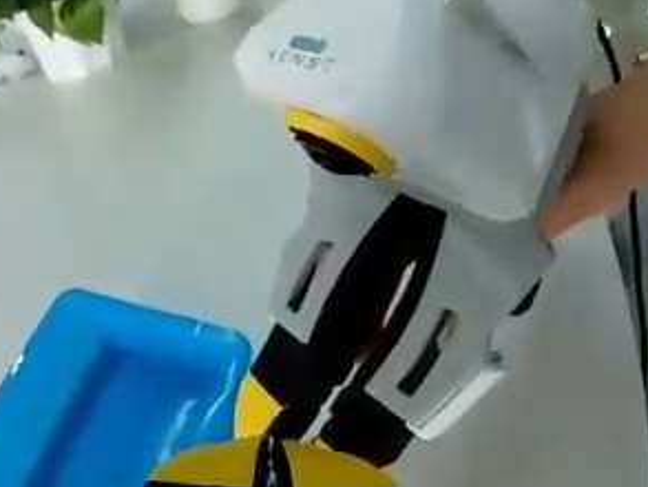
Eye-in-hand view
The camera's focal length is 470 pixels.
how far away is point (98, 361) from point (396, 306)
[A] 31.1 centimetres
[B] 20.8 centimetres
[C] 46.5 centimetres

B

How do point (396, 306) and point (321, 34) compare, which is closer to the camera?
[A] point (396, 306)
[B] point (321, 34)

B

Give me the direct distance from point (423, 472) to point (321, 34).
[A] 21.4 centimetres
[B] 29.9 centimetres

A

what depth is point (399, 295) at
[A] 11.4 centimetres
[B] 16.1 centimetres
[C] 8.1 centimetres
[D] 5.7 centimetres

B

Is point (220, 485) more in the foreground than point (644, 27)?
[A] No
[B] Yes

B

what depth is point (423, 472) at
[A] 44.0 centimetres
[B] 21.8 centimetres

B

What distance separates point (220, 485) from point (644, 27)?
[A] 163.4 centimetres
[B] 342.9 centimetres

B

